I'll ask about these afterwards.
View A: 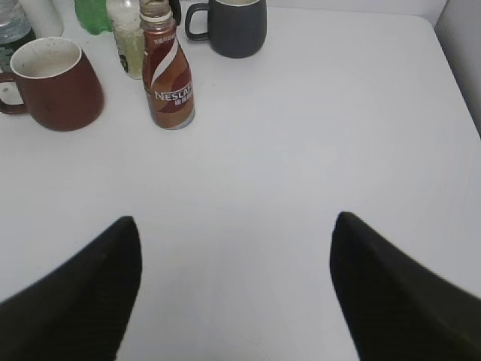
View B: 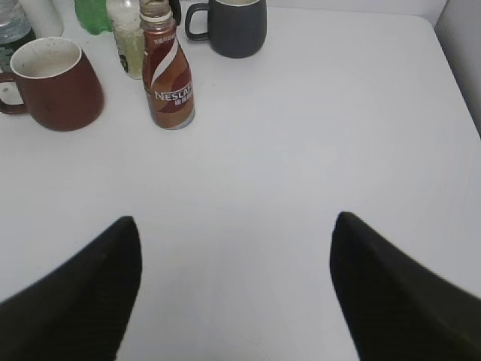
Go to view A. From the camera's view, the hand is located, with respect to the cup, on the right.
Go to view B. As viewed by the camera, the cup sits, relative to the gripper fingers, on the left.
